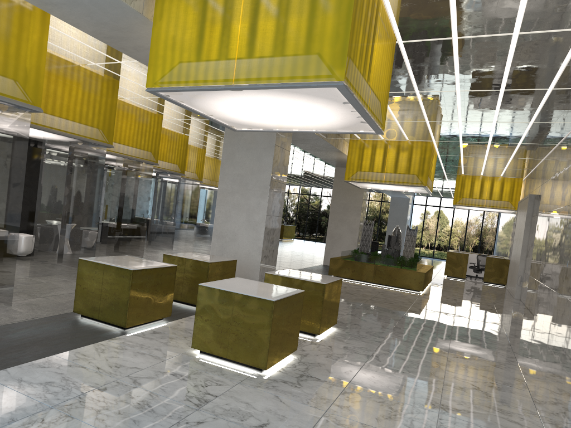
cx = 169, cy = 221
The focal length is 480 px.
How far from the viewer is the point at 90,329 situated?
8.47m

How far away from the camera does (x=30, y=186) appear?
16.0 metres

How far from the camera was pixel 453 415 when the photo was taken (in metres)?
6.40

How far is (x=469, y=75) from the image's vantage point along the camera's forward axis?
10321 mm

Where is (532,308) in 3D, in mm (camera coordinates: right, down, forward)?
(12844, 3096, 16883)

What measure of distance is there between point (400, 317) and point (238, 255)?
469cm

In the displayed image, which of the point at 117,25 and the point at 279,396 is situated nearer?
the point at 279,396

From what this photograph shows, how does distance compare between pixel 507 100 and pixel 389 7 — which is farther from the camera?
pixel 507 100

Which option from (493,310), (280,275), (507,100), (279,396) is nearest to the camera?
(279,396)

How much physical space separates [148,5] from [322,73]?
10.8 ft

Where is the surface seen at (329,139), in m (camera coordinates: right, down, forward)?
(6.08, -3.11, 18.11)

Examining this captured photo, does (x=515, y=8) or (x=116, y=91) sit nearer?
(x=515, y=8)

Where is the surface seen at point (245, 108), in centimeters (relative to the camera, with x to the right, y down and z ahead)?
(129, -193, 814)

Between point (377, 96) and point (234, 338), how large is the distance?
15.2 ft

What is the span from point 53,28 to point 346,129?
6581 millimetres

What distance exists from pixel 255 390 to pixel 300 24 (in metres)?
4.94

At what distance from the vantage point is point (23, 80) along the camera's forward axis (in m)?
8.86

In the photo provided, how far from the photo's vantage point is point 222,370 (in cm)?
709

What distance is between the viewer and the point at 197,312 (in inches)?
302

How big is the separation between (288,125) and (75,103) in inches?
250

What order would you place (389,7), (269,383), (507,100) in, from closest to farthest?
(269,383) → (389,7) → (507,100)

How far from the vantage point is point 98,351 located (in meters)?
7.29

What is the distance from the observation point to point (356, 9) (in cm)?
609
